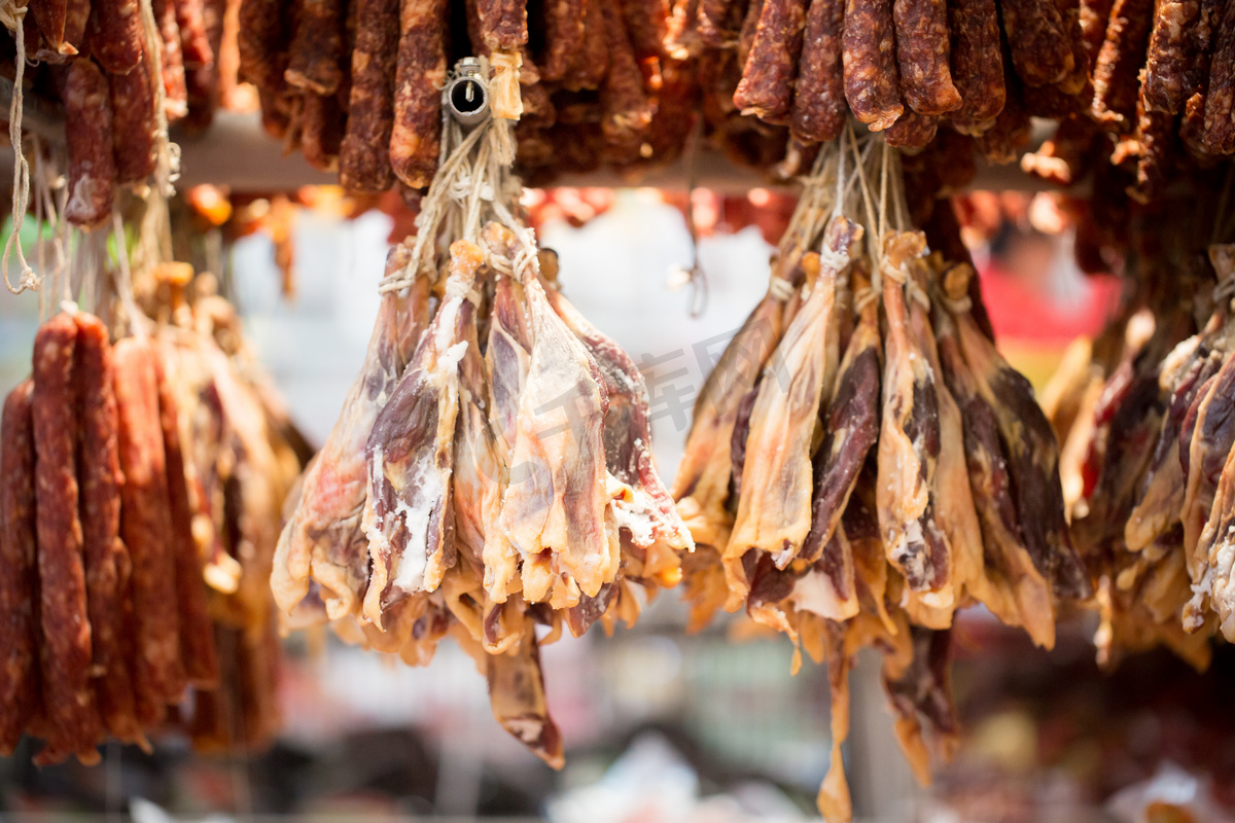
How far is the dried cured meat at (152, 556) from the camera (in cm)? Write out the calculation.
Edges: (133, 337), (162, 718)
True size ≈ 16.0 cm
Size in pixels = √((162 - 133)² + (718 - 337)²) = 382 px
Focal length ≈ 2570 px
Distance = focal length · true size / size in pixels = 2570 · 16.0 / 382 = 107.6 cm
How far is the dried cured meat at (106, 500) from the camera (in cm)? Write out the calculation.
Edges: (87, 313), (122, 741)
True size ≈ 17.8 cm
Size in pixels = √((122 - 87)² + (741 - 313)²) = 429 px
Distance = focal length · true size / size in pixels = 2570 · 17.8 / 429 = 106.6 cm
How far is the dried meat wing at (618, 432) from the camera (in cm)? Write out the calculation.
Edges: (543, 282), (692, 549)
True size ≈ 12.0 cm
Size in pixels = √((692 - 543)² + (549 - 282)²) = 306 px
Distance = focal length · true size / size in pixels = 2570 · 12.0 / 306 = 100.8 cm
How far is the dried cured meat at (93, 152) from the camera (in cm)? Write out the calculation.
Edges: (90, 59), (89, 226)
True size ≈ 6.8 cm
Size in pixels = √((90 - 89)² + (226 - 59)²) = 167 px
Distance = focal length · true size / size in pixels = 2570 · 6.8 / 167 = 104.6 cm
